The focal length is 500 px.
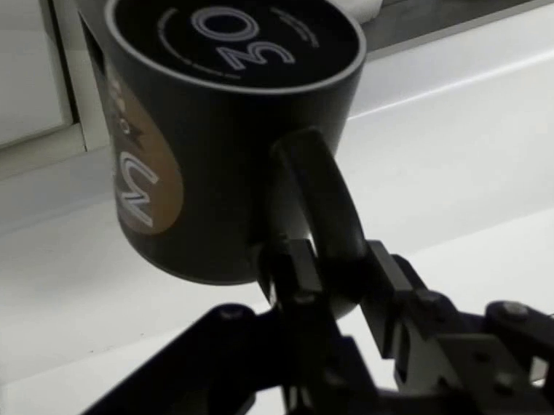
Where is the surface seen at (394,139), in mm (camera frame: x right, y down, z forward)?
(83, -49, 366)

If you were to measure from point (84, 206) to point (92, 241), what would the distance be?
0.066m

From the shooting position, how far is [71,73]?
36.0 centimetres

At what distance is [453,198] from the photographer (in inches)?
23.45

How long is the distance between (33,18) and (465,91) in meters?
0.305

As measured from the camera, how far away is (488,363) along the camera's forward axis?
0.097 metres

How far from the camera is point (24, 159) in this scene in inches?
12.96

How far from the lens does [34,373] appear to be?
780 millimetres

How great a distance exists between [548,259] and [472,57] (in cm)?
66.0

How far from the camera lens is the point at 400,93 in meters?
0.319

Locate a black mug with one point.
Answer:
(215, 137)

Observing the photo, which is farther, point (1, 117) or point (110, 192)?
point (1, 117)

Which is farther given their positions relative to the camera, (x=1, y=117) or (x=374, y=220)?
(x=374, y=220)

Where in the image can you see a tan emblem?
(147, 173)

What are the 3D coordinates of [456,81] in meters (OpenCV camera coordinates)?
(0.111, -0.079, 0.321)

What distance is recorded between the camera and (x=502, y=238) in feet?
2.890

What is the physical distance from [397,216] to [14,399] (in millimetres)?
668

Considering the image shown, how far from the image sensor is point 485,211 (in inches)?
29.02

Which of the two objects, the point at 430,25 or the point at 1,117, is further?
the point at 430,25
